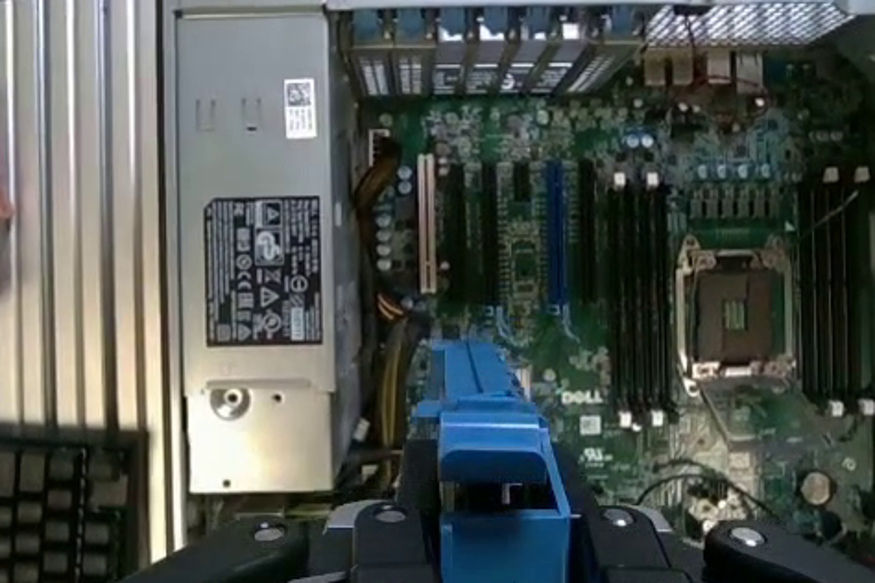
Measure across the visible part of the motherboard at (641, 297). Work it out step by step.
True span ≈ 30.5 cm
Opposite edges: (395, 297), (866, 297)
Span in pixels = 866 − 395 = 471 px
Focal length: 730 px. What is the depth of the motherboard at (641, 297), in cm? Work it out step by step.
Distance = focal length × true span / span in pixels = 730 × 30.5 / 471 = 47.3 cm
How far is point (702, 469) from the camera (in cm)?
47.0
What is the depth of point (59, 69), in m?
0.479
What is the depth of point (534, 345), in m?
0.468
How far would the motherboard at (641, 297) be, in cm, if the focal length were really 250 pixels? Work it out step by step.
Distance = focal length × true span / span in pixels = 250 × 30.5 / 471 = 16.2 cm
